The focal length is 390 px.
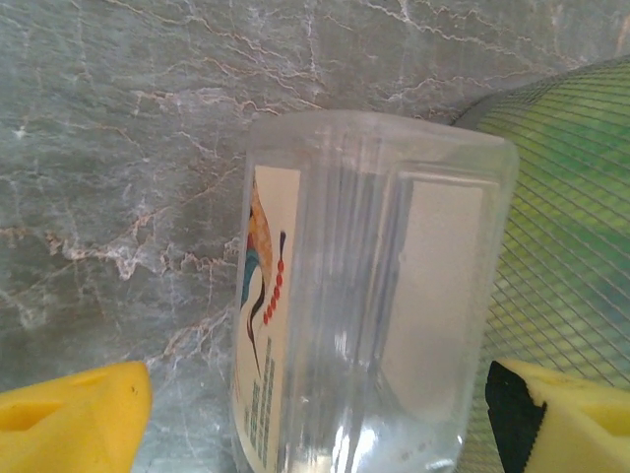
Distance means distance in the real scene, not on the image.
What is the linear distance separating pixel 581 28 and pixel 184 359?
0.266 m

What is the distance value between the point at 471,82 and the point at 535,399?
0.146 meters

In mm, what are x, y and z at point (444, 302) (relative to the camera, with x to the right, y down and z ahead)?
(33, 16, 96)

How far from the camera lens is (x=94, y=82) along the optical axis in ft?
0.329

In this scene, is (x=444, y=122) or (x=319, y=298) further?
(x=444, y=122)

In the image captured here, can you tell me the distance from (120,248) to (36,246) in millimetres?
19

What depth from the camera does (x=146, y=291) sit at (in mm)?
112

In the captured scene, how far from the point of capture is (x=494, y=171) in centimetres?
9.0

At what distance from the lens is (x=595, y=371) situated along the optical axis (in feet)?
0.325

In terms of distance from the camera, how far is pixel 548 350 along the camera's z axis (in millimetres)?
110

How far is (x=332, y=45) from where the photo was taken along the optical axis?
136 millimetres

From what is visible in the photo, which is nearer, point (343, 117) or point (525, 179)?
point (343, 117)

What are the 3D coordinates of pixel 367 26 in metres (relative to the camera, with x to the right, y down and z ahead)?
(0.021, -0.078, 0.143)

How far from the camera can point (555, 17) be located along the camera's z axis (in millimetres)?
204

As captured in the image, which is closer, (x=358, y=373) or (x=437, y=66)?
(x=358, y=373)

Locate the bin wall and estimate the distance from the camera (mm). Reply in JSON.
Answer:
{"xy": [581, 197], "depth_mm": 108}

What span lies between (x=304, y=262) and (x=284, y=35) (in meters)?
0.084

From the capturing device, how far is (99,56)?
10.0 cm
